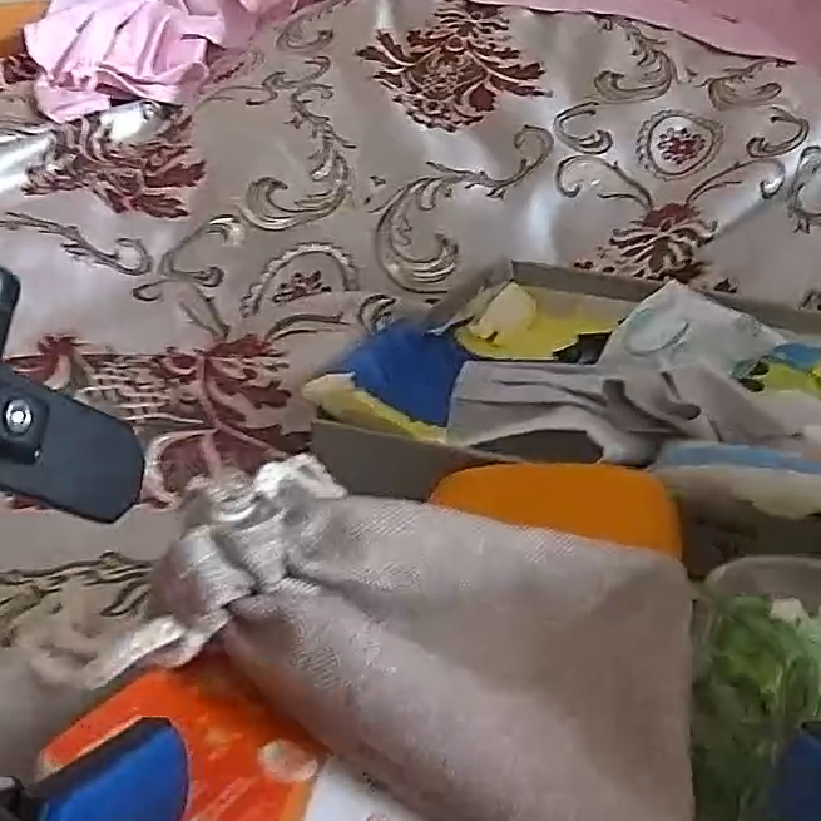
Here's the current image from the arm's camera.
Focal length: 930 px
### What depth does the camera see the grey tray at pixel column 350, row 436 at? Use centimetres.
37 centimetres

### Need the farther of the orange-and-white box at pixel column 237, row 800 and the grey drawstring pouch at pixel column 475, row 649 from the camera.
the grey drawstring pouch

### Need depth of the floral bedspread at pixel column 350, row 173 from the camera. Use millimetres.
604 millimetres

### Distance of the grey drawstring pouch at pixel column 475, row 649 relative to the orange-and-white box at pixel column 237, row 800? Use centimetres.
7 centimetres

